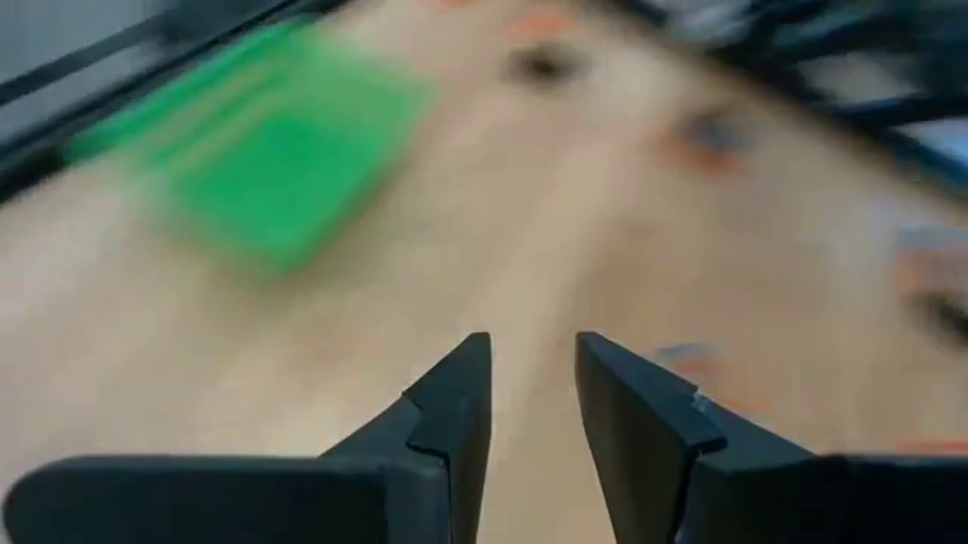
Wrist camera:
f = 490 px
Prompt: Work out how far left or right the green basket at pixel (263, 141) is from the claw. [cm]
Response: 16.4 centimetres to the left

Prompt: How far ahead of the fingertips, along the approach axis, is the green basket, in cm?
Response: about 24.7 centimetres

